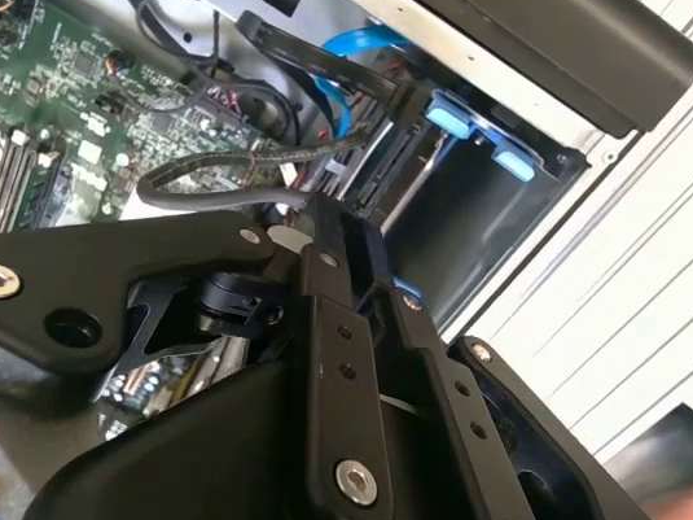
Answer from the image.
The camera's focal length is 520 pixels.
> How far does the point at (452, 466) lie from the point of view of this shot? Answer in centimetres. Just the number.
7.8
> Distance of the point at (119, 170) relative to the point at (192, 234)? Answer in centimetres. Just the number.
28.1
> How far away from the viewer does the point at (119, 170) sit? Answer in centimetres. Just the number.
34.8
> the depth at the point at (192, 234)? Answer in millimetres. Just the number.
103
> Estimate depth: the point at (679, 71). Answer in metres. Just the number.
0.171
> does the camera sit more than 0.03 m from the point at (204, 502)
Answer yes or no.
Yes.
